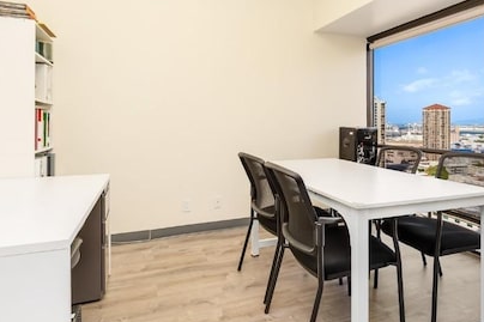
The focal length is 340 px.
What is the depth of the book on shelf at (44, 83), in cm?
276.6
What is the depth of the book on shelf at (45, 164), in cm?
271.9
